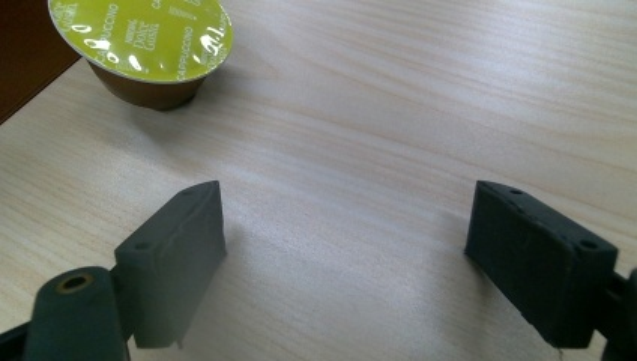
What distance is the point at column 606, row 134 from the camera at? -> Roughly 0.126 m.
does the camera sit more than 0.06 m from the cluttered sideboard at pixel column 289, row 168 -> This photo doesn't show any cluttered sideboard.
Tell me how far into the scene the coffee capsule at pixel column 150, row 45 sits, measured from the camera. -> Roughly 0.109 m.
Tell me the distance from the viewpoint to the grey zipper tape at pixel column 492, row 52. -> This photo doesn't show any grey zipper tape.
